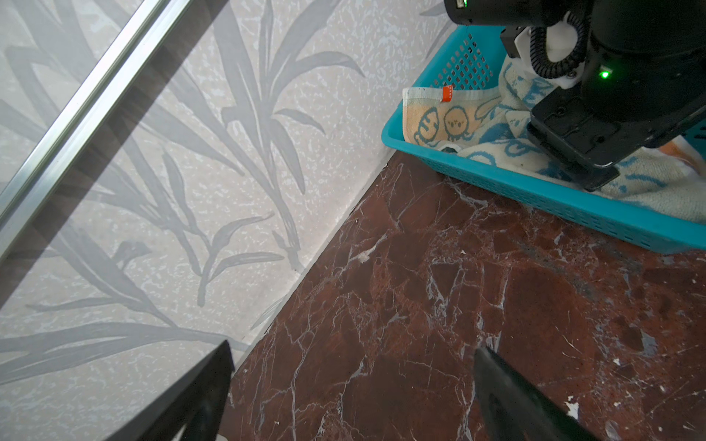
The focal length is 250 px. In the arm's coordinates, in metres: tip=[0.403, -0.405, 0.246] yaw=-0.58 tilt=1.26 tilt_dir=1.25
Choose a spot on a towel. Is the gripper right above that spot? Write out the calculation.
Towel: pixel (503, 144)
Where the gripper would land: (501, 410)
Offset right in the image ≈ 0.100 m
Offset up in the image ≈ 0.204 m
Image right, in the arm's axes = (cos(yaw), sin(yaw)) = (cos(-0.58), sin(-0.58)) = (0.836, -0.548)
Image up, in the arm's axes = (-sin(yaw), cos(yaw)) = (0.548, 0.836)
Move = offset right * image right + offset up * image up = 0.100 * (0.836, -0.548) + 0.204 * (0.548, 0.836) = (0.195, 0.116) m
New position = tip + move = (0.403, -0.405) + (0.195, 0.116) = (0.598, -0.289) m
Distance to move = sqrt(0.195^2 + 0.116^2) = 0.227 m
Lined up (within 0.02 m)? 0.227 >= 0.02, so no
